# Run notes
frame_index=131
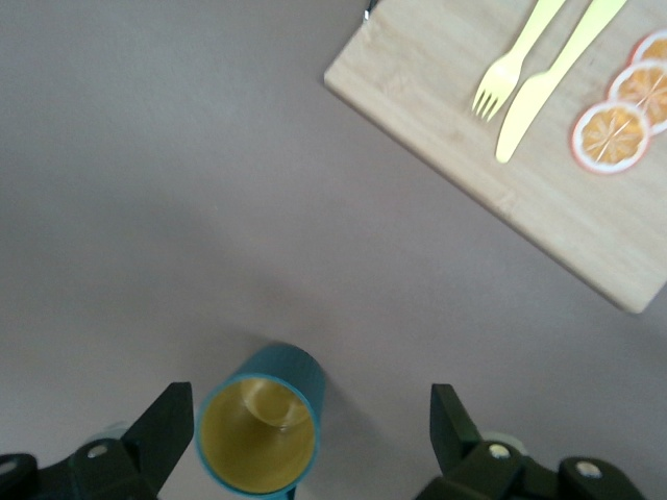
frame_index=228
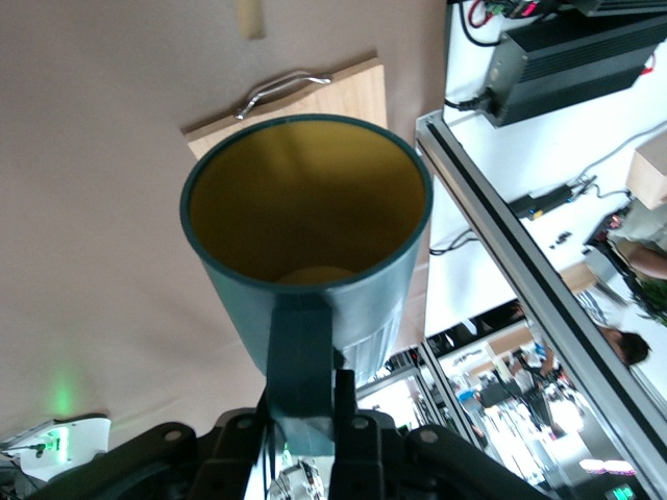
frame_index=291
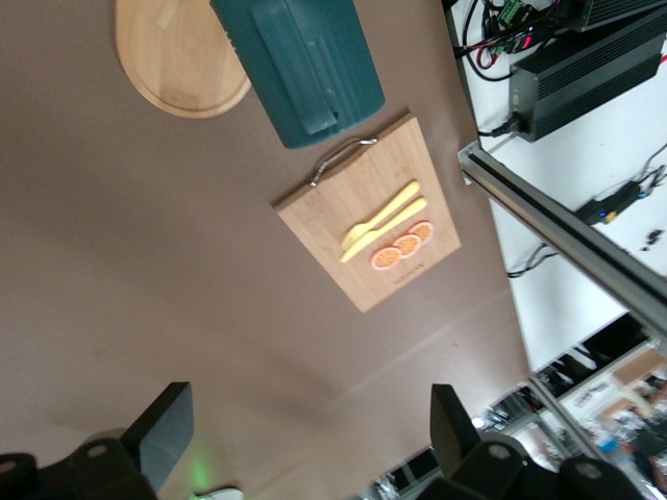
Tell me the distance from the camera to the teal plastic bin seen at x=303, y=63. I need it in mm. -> 213 millimetres
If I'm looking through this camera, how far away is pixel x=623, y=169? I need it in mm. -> 905 millimetres
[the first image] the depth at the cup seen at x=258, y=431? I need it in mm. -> 337 millimetres
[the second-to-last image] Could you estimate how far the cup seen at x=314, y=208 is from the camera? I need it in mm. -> 178 millimetres
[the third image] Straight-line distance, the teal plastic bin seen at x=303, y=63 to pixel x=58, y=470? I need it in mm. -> 199 millimetres
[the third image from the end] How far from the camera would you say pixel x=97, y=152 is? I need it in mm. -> 365 millimetres
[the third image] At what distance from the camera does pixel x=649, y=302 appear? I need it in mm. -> 430 millimetres
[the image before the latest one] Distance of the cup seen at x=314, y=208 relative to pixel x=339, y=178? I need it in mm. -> 20 millimetres
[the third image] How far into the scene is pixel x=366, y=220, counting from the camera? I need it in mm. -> 654 millimetres
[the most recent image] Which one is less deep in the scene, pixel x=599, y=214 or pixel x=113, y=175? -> pixel x=113, y=175
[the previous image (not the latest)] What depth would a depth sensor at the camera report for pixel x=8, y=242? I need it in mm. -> 486 millimetres
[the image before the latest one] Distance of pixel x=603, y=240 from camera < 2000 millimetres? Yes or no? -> yes
